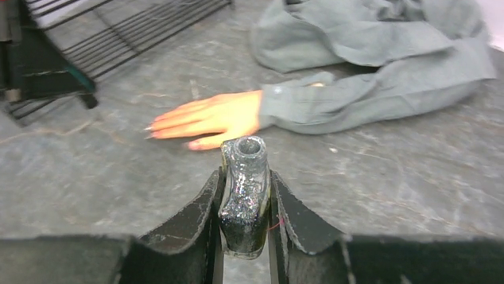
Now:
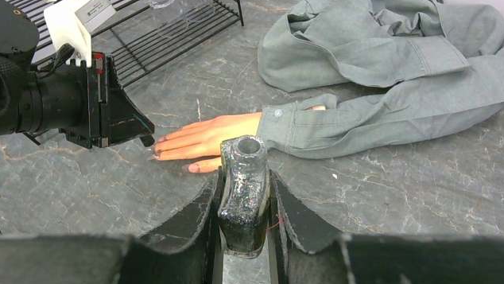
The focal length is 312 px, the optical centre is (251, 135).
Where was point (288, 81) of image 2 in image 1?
[283, 62]
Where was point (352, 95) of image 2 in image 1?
[345, 75]
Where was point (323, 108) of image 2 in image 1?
[321, 85]
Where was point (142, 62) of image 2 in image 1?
[131, 43]
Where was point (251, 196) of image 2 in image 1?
moved
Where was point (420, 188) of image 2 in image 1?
[411, 159]
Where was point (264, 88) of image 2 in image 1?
[258, 69]
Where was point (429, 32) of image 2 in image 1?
[412, 17]
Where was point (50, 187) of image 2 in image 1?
[39, 169]
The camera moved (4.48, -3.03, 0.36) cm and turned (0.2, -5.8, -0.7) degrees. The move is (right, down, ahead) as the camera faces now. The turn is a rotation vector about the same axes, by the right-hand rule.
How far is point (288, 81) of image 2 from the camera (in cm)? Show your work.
Same point in image 1: (283, 62)
Lens distortion: small
Corrected for the turn = (283, 62) rotated by (-0.2, 5.8, 0.7) degrees = (316, 63)
Parallax in x = 316 - 288 = 28 px
Pixels from centre = 316 - 251 = 65 px
Depth = (focal length * move right - pixels from centre * move ahead) / parallax = (312 * 4.48 - 65 * 0.36) / 28 = (1397.76 - 23.4) / 28 = 1374.36 / 28 = 49.1 cm
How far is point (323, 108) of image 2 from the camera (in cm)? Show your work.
Same point in image 1: (321, 85)
Lens distortion: small
Corrected for the turn = (321, 85) rotated by (-0.2, 5.8, 0.7) degrees = (356, 86)
Parallax in x = 356 - 323 = 33 px
Pixels from centre = 356 - 251 = 105 px
Depth = (focal length * move right - pixels from centre * move ahead) / parallax = (312 * 4.48 - 105 * 0.36) / 33 = (1397.76 - 37.8) / 33 = 1359.96 / 33 = 41.2 cm
